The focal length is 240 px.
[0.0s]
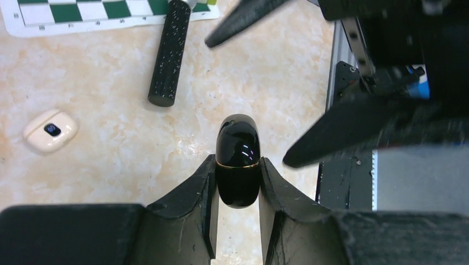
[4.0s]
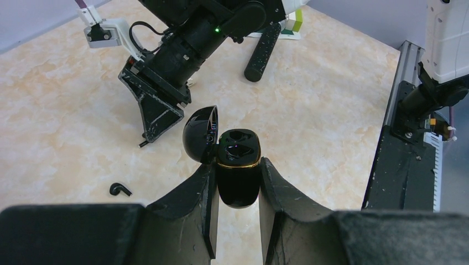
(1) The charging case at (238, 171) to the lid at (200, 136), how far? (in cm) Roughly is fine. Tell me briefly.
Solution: 3 cm
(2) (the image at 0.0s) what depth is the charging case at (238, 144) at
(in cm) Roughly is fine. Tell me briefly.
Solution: Estimated at 11 cm.
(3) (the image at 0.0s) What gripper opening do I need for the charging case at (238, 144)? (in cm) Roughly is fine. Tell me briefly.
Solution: 2 cm or so.
